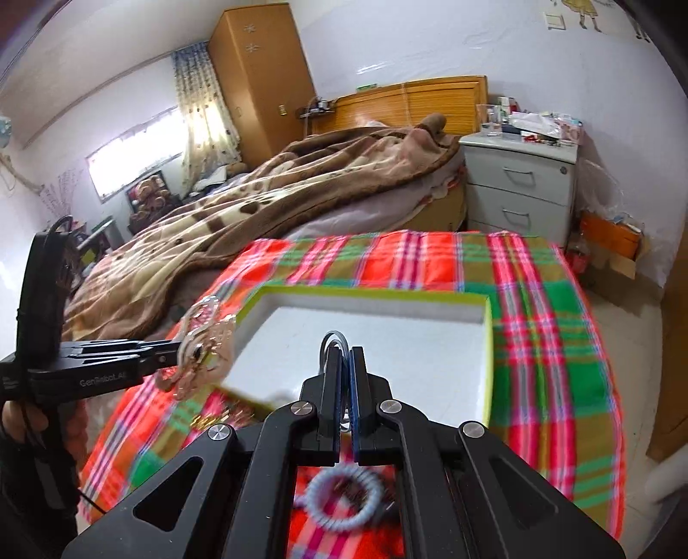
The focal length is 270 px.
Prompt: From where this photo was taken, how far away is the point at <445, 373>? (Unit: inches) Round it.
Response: Around 9 inches.

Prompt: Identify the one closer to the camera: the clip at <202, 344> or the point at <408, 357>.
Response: The clip at <202, 344> is the nearer one.

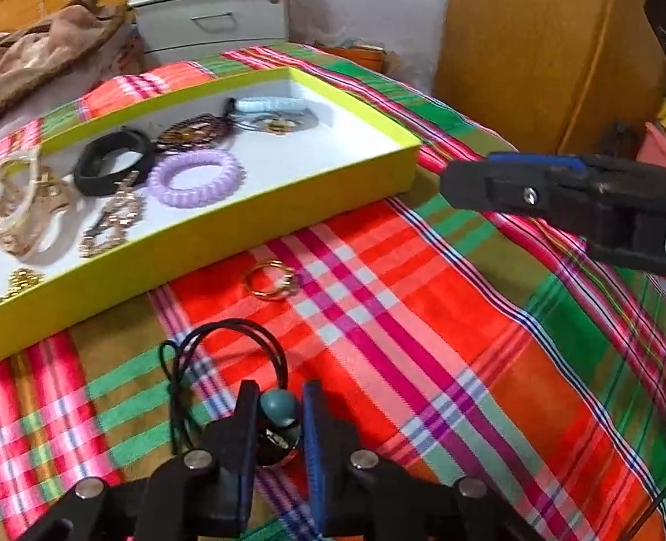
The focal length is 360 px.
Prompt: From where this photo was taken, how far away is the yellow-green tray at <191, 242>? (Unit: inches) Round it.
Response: Around 5 inches.

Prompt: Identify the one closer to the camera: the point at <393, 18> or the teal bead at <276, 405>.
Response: The teal bead at <276, 405> is the nearer one.

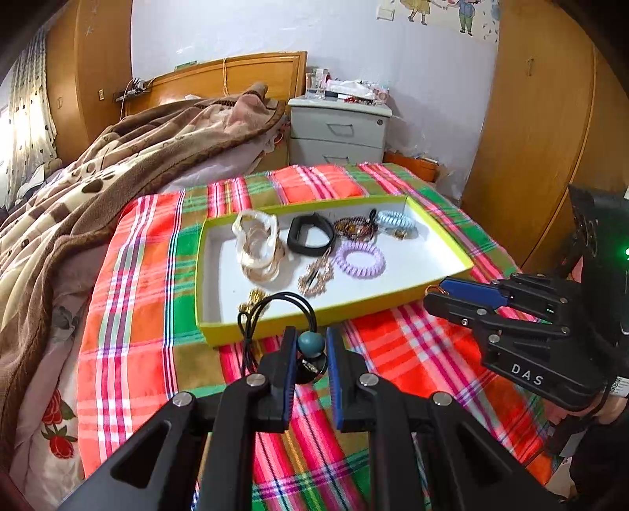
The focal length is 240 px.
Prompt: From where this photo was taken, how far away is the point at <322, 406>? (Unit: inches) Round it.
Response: Around 6 inches.

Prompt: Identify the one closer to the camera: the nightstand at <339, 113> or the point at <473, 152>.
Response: The nightstand at <339, 113> is the nearer one.

